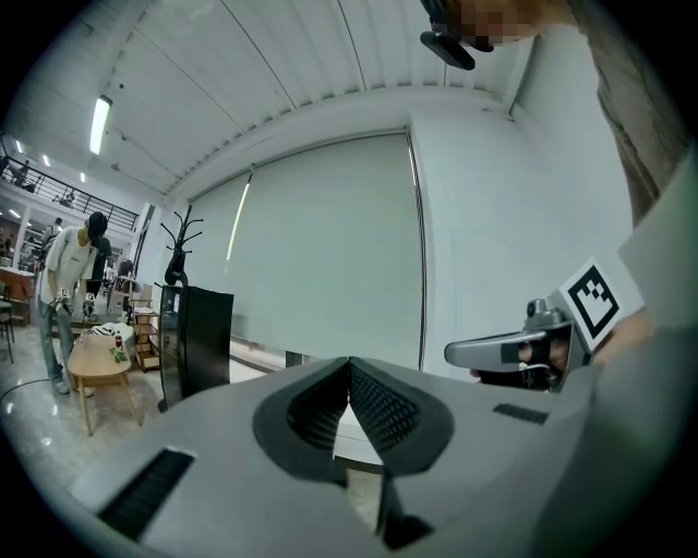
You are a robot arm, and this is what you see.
Give me the depth of pixel (412,227).
Approximately 104.7 centimeters.
I need to know which is nearer the camera, pixel (240,314) or pixel (464,164).
I'd say pixel (464,164).
How much distance separates the camera from pixel (307,242)?
Roughly 123.5 centimeters.
Can you tell how far pixel (345,136) is from the camera?
Looks like 131.9 centimeters.
